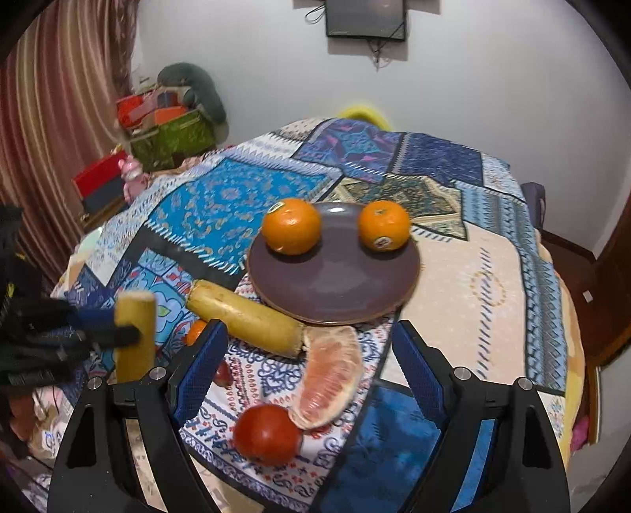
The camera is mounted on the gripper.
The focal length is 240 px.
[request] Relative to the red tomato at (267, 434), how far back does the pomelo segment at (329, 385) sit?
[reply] about 1.1 inches
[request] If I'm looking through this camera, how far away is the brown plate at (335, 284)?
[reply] about 10.0 inches
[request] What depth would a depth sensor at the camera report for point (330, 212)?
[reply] about 12.9 inches
